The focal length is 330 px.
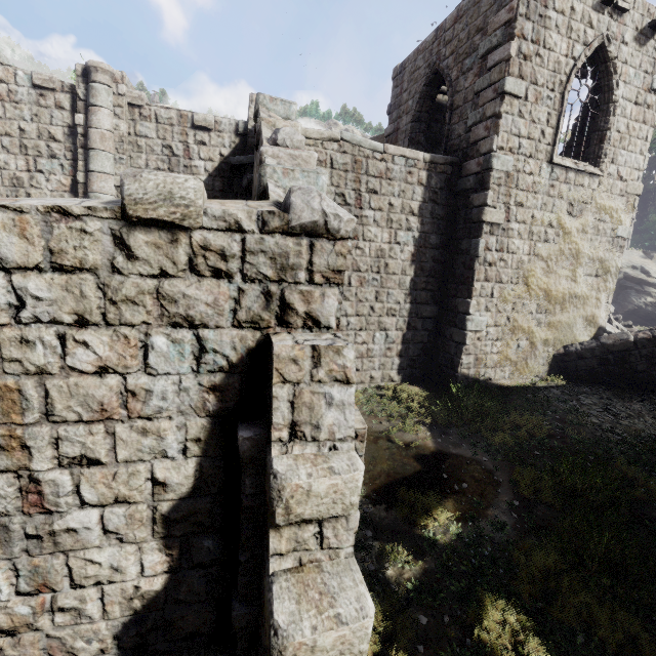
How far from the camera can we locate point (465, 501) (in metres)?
6.11

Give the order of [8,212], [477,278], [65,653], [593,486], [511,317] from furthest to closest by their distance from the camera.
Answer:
1. [511,317]
2. [477,278]
3. [593,486]
4. [65,653]
5. [8,212]

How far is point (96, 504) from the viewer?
3.34 meters

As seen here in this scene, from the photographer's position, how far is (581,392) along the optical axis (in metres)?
9.91

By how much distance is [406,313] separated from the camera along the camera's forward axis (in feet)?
32.4

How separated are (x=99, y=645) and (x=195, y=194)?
4.99 m

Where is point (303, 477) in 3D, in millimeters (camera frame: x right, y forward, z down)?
(-197, 2688, 1222)

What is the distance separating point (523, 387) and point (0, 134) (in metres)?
17.4

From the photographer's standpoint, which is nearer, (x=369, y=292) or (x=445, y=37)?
(x=369, y=292)

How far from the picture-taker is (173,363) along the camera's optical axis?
3.24 m

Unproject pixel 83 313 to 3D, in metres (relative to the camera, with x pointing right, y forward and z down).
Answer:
(-2.21, 2.96, -0.13)

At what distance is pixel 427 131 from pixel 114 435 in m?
15.1

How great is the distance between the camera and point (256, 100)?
23.3 ft

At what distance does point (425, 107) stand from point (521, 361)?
29.5 feet

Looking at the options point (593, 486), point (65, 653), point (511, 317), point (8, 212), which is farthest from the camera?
point (511, 317)

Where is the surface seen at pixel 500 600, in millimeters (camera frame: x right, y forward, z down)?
(2308, 4383, 3636)

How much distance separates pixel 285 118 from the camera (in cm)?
735

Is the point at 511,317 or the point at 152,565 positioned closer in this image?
the point at 152,565

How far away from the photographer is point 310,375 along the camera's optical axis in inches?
119

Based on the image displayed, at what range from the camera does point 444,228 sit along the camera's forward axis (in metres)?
9.72

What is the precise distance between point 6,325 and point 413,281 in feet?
28.9

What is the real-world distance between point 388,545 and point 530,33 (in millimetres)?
11630

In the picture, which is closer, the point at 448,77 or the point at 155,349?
the point at 155,349
